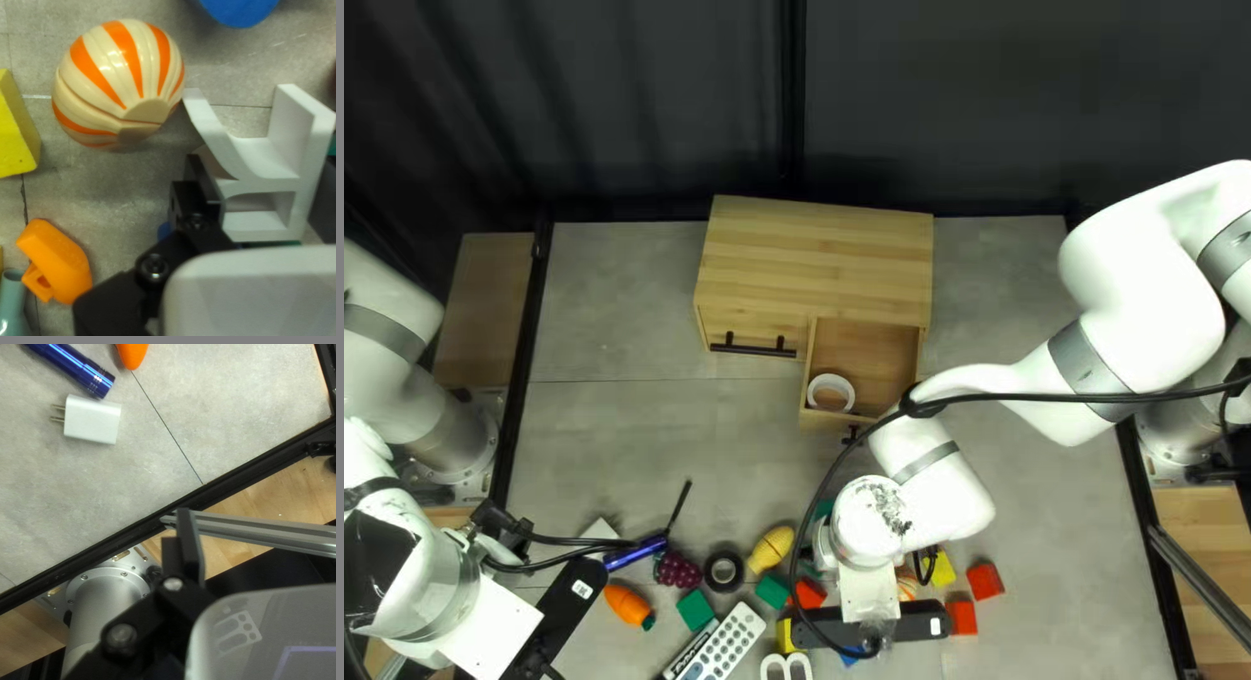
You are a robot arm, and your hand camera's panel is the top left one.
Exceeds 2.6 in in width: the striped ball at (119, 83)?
No
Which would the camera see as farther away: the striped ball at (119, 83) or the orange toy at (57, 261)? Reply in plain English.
the orange toy
